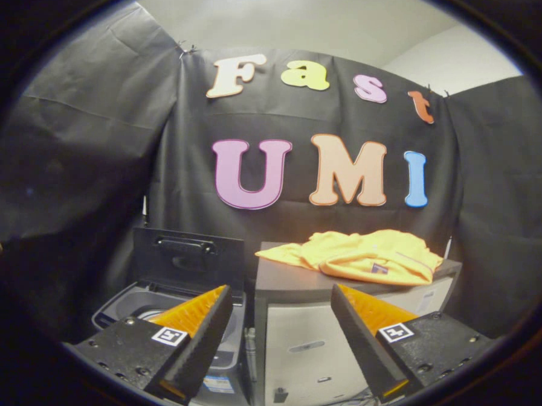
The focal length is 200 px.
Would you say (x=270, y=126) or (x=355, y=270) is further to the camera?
(x=270, y=126)

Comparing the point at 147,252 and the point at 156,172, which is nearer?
the point at 147,252

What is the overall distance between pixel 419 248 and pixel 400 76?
51.16 inches

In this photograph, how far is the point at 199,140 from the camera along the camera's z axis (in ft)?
2.378

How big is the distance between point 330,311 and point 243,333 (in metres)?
0.313

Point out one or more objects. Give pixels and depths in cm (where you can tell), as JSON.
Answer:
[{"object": "small dark-bodied top-loading washing machine", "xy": [222, 358]}, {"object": "boxy pale cabinet", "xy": [310, 349], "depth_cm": 21.9}, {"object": "crumpled yellow cloth garment", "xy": [359, 257], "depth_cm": 25.9}]

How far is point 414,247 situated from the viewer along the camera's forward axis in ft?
0.954

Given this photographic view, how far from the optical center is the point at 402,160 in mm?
749

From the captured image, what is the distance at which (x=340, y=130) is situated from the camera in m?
0.728

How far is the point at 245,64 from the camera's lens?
70.2 centimetres

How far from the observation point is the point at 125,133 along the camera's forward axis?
0.475 meters

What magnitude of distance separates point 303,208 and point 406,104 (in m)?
0.921

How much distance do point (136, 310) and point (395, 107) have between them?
4.794ft

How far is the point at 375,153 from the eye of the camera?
0.724m

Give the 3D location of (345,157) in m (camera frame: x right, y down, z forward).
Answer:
(0.287, -0.208, 0.717)

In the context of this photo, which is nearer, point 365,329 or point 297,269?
point 365,329

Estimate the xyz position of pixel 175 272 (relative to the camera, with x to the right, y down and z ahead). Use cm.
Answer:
(-29.6, 24.0, 52.2)

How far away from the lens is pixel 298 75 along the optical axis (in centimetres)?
73.0
